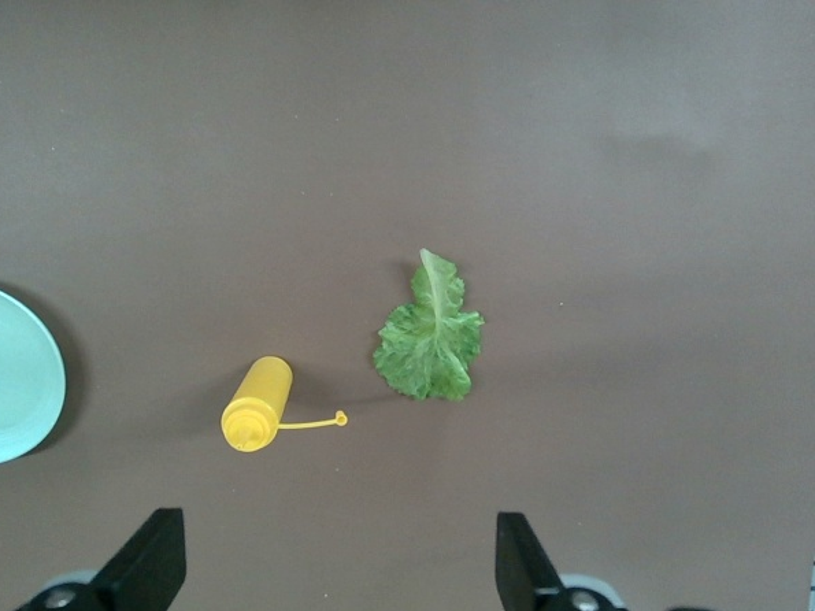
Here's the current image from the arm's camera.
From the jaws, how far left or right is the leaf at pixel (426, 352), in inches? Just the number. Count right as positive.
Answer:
+2.6
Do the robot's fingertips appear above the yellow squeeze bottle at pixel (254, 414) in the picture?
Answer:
no
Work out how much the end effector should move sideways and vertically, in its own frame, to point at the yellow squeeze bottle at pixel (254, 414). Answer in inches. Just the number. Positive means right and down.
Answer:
-3.3, +1.3
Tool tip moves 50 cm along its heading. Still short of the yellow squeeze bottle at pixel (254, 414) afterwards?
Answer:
no
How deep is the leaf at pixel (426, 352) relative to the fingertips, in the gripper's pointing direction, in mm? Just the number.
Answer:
411
